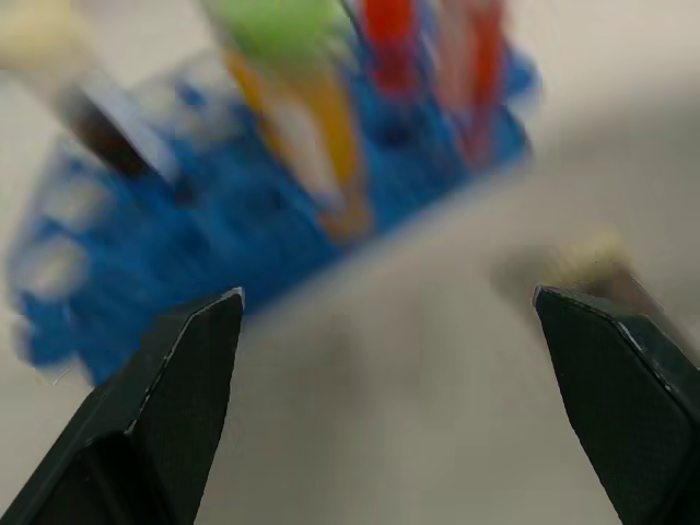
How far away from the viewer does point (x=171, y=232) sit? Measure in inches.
About 7 in
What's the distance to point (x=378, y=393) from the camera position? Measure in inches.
About 7 in
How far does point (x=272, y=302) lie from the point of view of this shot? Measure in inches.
About 8 in
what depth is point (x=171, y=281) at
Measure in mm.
About 175 mm
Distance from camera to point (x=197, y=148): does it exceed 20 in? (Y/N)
N
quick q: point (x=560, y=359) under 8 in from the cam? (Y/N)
Y
